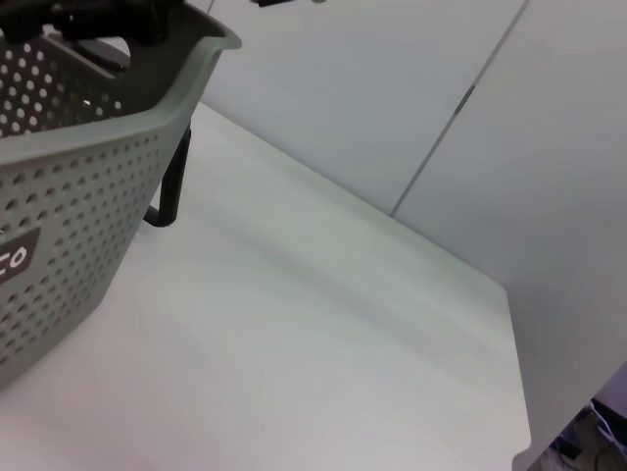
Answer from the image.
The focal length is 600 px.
> What margin of depth does the spot at (391,167) have over the spot at (191,249) (centimeters)?
35.9 centimetres
> Give the depth of the spot at (120,417) relative to the camera. In centimeters, please.
31.9 centimetres
> What's the additional depth of the spot at (516,90) compared with the spot at (101,398) (centimeters)?
46.2 centimetres
> depth from camera for the spot at (534,171)
In centimeters, please.
80.7 centimetres
> How much is the distance from the spot at (534,171) to the spot at (101,398) (centimeters)?
66.1 centimetres
> What's the depth of the spot at (180,346) in this frame (centimeters)?
39.2 centimetres
